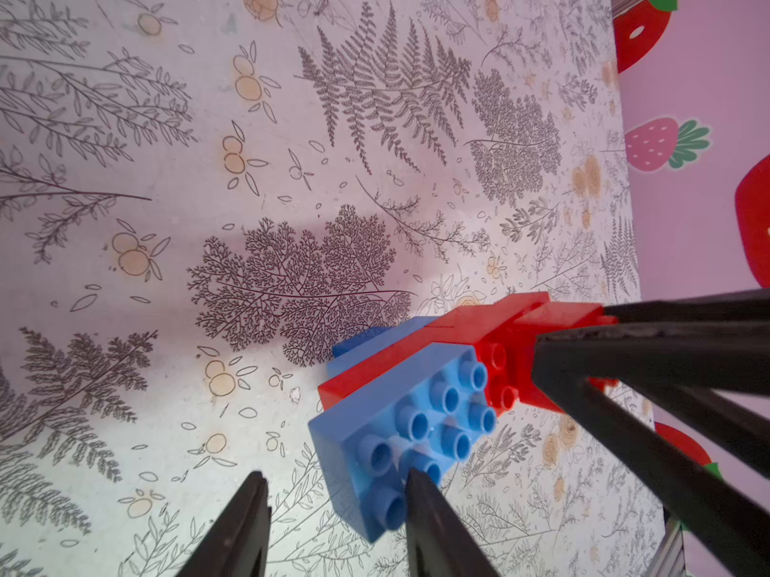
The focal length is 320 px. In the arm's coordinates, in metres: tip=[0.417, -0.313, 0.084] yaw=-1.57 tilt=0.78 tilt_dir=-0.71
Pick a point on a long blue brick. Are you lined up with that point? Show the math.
Long blue brick: at (415, 419)
Going straight down, the gripper lands at: (340, 482)
Error right in the picture ≈ 0.015 m
Error up in the picture ≈ 0.018 m
Picture right, in the arm's axes = (cos(yaw), sin(yaw)) = (cos(-1.57), sin(-1.57)) = (0.001, -1.000)
Picture up, in the arm's axes = (-sin(yaw), cos(yaw)) = (1.000, 0.001)
Move = error right · picture right + error up · picture up = 0.015 · (0.001, -1.000) + 0.018 · (1.000, 0.001) = (0.018, -0.015) m
New position = tip + move = (0.417, -0.313) + (0.018, -0.015) = (0.435, -0.328) m
Length of the move = √(0.018² + (-0.015)²) = 0.023 m
Lined up (within 0.02 m)? 0.023 ≥ 0.02, so no
